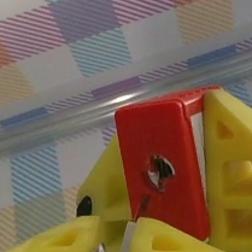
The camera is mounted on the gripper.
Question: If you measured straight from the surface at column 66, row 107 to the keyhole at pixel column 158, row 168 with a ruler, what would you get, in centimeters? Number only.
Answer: 73.3

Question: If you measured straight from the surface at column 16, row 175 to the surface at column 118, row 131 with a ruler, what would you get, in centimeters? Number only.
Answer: 74.6

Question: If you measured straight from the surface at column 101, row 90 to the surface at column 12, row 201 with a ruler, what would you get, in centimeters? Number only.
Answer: 24.5

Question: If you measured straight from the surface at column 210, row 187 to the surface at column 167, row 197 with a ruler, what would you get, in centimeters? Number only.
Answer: 1.3

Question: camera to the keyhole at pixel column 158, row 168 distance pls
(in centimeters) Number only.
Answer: 13.2

